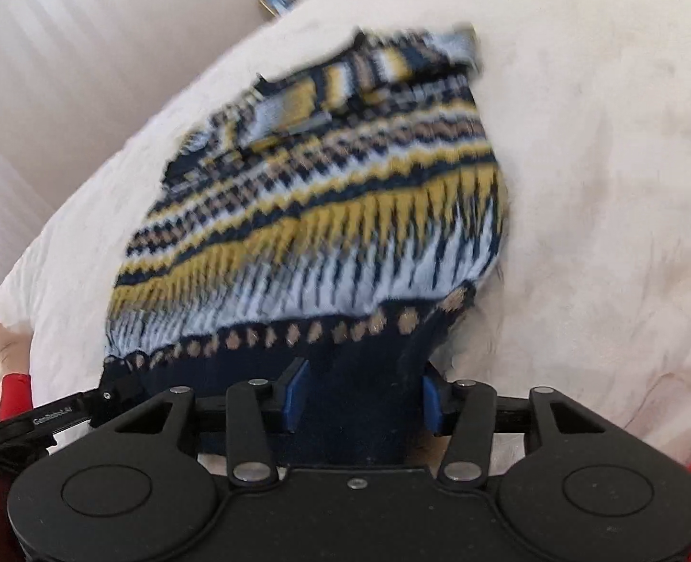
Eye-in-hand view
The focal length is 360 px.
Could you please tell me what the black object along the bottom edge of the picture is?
A robotic gripper
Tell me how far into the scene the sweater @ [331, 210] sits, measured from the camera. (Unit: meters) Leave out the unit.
0.223
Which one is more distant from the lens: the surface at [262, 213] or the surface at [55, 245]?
surface at [55, 245]
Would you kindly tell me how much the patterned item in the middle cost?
Sorry, the photo can't show its price.
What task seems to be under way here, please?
Probably folding or handling clothing
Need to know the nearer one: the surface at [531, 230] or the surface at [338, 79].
surface at [531, 230]
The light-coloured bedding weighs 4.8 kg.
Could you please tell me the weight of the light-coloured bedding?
4.8 kg
